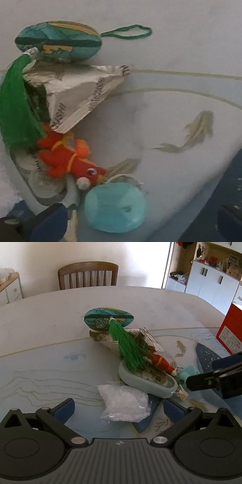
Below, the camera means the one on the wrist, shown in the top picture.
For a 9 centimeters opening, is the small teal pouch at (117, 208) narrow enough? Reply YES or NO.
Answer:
YES
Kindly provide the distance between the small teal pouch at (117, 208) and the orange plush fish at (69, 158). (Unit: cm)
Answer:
~4.6 centimeters
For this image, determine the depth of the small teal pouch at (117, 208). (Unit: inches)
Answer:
~6.4 inches
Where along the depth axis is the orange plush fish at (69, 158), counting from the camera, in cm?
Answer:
~17.9 centimeters
